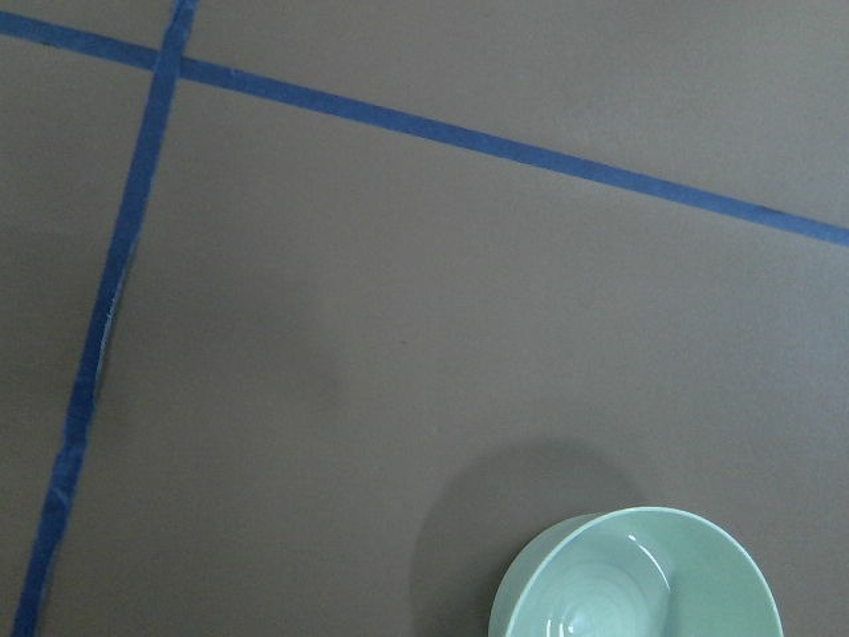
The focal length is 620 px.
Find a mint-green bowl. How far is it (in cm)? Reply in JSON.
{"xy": [646, 571], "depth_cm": 27.0}
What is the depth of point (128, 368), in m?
0.24
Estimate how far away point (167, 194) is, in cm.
25.2
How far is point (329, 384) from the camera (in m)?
0.26
